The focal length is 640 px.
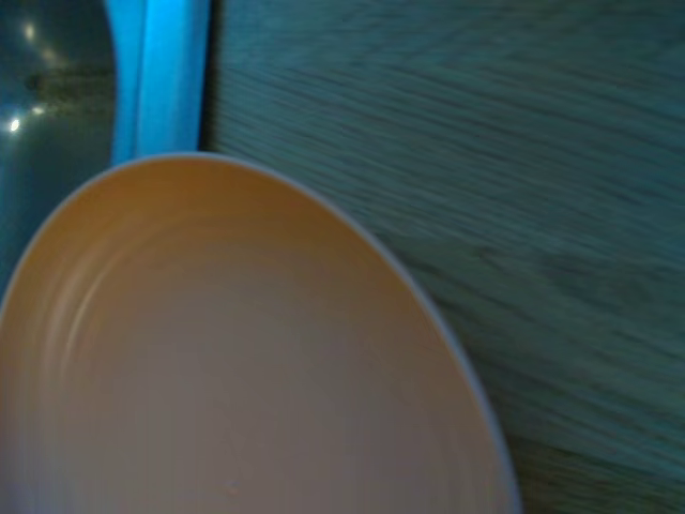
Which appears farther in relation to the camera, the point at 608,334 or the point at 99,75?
the point at 99,75

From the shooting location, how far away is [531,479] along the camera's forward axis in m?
0.15

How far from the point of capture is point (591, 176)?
0.489ft

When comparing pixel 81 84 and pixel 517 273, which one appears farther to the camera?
pixel 81 84

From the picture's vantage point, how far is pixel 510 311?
156 millimetres

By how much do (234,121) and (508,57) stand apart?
88 millimetres

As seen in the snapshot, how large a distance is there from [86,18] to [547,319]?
0.642 feet

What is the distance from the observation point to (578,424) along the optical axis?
148 mm

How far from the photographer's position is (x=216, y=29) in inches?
8.19

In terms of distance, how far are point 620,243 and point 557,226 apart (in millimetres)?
14

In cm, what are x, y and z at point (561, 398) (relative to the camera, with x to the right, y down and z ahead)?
(4.9, 3.2, 15.0)

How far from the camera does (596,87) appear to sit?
149 millimetres

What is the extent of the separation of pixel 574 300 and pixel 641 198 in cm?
2.7

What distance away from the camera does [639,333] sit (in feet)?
0.47

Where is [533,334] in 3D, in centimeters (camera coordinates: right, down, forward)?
(4.3, 1.8, 15.4)

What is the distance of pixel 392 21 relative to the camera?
0.18 m

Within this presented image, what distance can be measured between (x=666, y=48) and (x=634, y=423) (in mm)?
83

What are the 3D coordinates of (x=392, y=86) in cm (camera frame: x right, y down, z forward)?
(1.1, -4.8, 17.5)

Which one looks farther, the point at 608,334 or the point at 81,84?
the point at 81,84

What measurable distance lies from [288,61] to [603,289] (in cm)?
11.1

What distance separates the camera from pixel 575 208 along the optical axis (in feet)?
0.49
